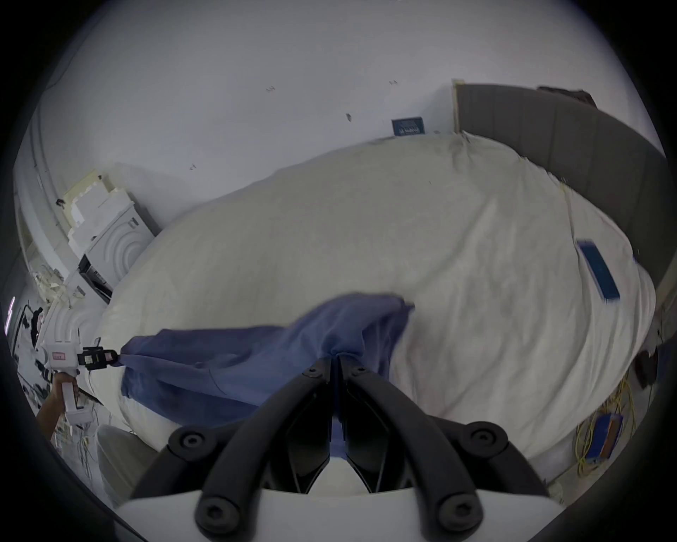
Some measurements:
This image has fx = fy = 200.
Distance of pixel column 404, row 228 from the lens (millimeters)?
363mm.
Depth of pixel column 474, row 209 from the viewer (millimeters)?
343mm.
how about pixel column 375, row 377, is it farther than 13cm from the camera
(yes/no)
No.
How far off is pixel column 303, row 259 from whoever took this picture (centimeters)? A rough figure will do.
37cm.
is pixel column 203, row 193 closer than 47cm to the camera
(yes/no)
No.
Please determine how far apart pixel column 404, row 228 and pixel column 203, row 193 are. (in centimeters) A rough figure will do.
130cm.
